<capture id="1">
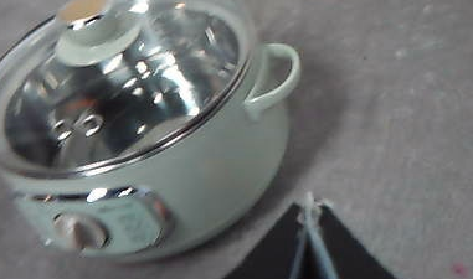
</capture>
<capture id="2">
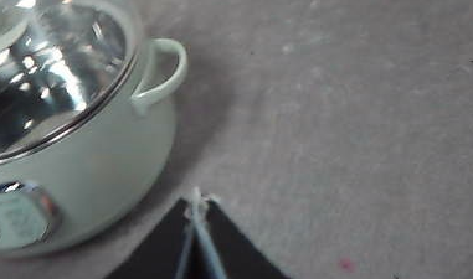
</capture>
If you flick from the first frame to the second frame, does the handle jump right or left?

Left

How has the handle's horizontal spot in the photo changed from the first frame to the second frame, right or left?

Left

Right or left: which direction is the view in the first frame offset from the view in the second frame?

Left

